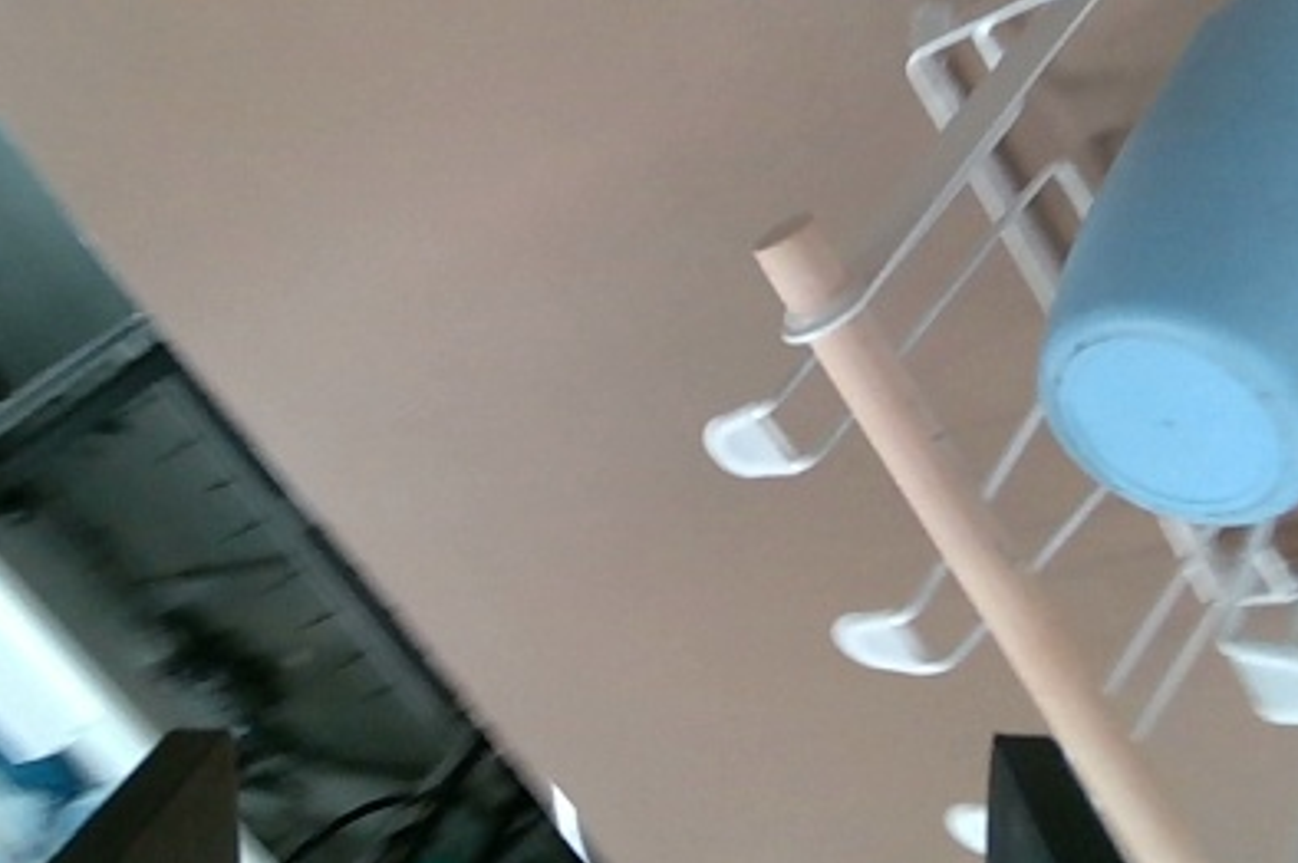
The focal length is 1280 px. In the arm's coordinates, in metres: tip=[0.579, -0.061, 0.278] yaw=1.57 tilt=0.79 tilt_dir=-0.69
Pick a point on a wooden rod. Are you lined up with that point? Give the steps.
Wooden rod: at (795, 255)
Going straight down, the gripper lands at: (1202, 14)
Error right in the image ≈ -0.032 m
Error up in the image ≈ 0.011 m (measured in the arm's xy plane; from this camera angle, the point appears below the landing spot)
Image right, in the arm's axes = (cos(yaw), sin(yaw)) = (cos(1.57), sin(1.57)) = (0.001, 1.000)
Image up, in the arm's axes = (-sin(yaw), cos(yaw)) = (-1.000, 0.001)
Move = error right × image right + error up × image up = -0.032 × (0.001, 1.000) + 0.011 × (-1.000, 0.001) = (-0.011, -0.032) m
Target = tip + move = (0.579, -0.061) + (-0.011, -0.032) = (0.568, -0.093) m
Distance to move = √((-0.011)² + (-0.032)²) = 0.034 m
Lined up (within 0.02 m)? 0.034 ≥ 0.02, so no
